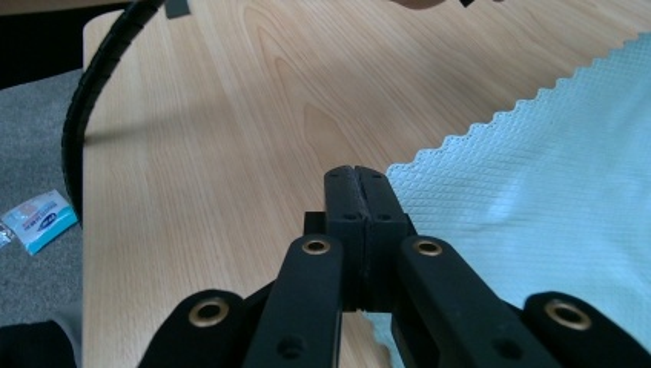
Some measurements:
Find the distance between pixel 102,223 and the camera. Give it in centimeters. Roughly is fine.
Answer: around 17 centimeters
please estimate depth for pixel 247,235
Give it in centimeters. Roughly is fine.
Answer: around 17 centimeters
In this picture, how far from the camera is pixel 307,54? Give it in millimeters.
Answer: around 257 millimeters
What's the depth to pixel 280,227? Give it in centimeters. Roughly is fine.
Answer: around 17 centimeters
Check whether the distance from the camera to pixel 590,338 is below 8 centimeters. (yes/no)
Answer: yes
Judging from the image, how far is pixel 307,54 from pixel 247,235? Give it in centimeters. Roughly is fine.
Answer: around 16 centimeters
